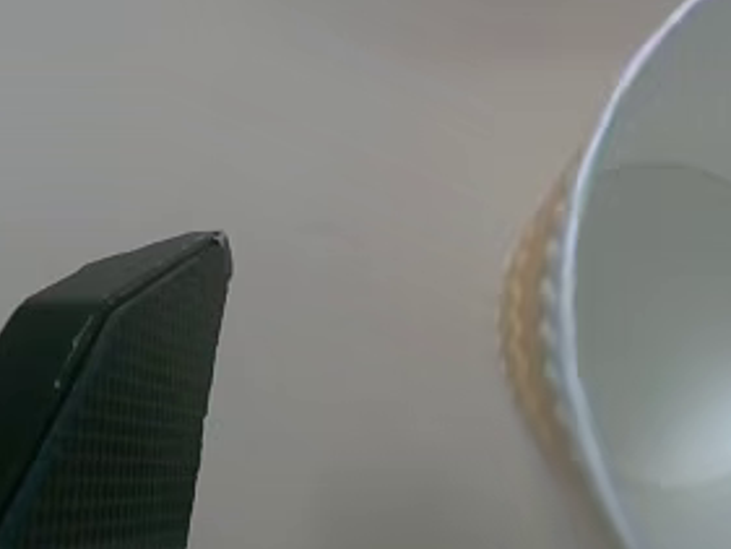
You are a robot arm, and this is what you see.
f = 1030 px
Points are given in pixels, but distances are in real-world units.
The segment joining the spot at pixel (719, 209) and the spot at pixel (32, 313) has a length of 11.5 cm.
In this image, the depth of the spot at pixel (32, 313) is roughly 7.6 cm.
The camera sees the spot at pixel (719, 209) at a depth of 15.8 cm.
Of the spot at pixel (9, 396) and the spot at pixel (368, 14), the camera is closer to the spot at pixel (9, 396).
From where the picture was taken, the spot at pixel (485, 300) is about 16.6 cm away.
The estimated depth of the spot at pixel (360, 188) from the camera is 16.7 cm.
